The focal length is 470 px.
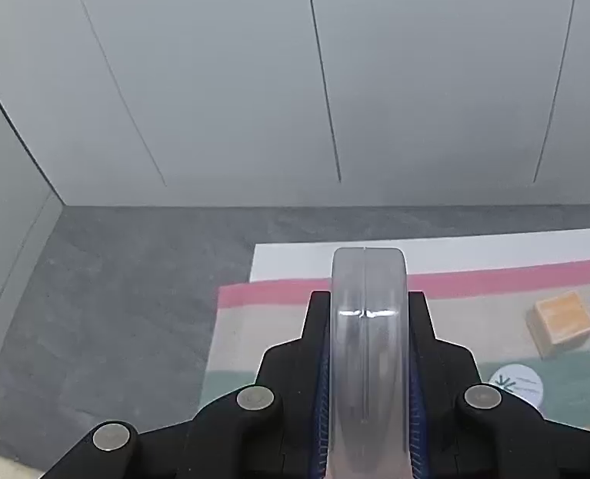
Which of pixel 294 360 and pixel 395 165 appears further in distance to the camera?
pixel 395 165

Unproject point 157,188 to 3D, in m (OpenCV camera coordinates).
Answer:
(-0.380, -0.132, 1.255)

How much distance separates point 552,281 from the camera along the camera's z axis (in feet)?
1.578

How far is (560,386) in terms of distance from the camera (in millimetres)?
410

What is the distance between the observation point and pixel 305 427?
0.074m

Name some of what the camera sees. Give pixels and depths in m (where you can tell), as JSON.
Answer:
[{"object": "white round lid", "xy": [516, 386]}, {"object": "white board", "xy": [558, 242], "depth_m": 0.508}, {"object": "orange box", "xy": [562, 325], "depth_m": 0.403}, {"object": "clear disc", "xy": [368, 360]}, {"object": "grey floor", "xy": [118, 284], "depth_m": 1.176}]

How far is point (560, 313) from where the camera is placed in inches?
16.23

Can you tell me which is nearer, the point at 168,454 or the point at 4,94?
the point at 168,454

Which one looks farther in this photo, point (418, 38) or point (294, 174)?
point (294, 174)

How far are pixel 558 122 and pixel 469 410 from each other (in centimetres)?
98.3

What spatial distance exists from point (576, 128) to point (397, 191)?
0.449 m

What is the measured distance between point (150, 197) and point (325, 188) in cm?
50.3

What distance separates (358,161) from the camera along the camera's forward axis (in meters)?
1.053

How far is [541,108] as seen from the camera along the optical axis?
840 mm

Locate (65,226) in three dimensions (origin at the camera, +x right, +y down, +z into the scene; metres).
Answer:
(-0.715, -0.024, 1.347)

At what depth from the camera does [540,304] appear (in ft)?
1.390

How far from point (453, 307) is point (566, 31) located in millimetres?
582

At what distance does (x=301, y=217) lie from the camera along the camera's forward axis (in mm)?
1197
